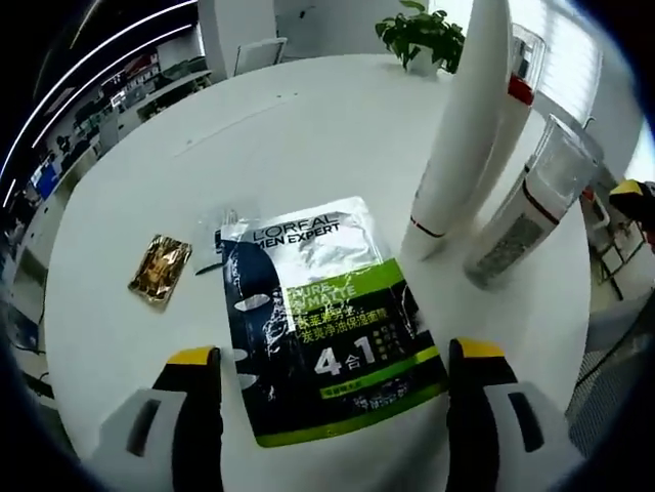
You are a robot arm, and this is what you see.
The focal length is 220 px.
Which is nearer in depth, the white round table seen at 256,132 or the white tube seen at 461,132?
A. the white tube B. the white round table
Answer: A
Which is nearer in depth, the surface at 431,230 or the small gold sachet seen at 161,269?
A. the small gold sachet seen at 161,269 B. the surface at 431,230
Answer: B
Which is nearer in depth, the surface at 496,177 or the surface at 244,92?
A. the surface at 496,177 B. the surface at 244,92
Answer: A
